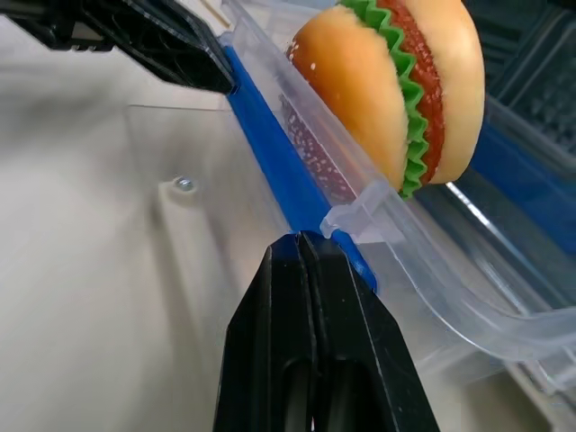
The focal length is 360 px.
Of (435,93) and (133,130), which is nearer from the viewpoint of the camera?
(435,93)

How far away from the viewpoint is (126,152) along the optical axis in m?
0.209

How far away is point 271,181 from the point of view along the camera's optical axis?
12.5 cm

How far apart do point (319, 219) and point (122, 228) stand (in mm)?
113

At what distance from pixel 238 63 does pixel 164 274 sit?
3.81 inches

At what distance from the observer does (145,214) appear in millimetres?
181

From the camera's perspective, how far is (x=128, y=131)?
22.3 cm

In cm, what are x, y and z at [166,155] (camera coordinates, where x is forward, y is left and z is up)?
(21.6, 7.1, 3.7)

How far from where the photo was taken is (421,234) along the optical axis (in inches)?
3.42

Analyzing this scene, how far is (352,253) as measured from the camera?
0.093 m

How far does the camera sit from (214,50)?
0.447ft

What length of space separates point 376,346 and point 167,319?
0.367ft

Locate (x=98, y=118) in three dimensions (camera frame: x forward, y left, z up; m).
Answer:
(0.225, 0.118, 0.062)

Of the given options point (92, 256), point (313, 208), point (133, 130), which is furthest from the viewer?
point (133, 130)

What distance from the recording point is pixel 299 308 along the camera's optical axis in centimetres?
6.3

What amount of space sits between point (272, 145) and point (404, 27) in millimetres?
59

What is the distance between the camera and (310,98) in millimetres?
118

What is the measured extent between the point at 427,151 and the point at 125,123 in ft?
0.613

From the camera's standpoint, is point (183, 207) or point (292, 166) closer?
point (292, 166)

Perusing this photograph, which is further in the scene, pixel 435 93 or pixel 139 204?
pixel 139 204

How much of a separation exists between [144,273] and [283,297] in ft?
0.374

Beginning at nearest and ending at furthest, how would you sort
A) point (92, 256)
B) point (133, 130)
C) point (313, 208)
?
point (313, 208) → point (92, 256) → point (133, 130)

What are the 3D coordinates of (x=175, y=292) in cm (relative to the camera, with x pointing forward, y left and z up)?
(15.7, 4.8, -3.4)
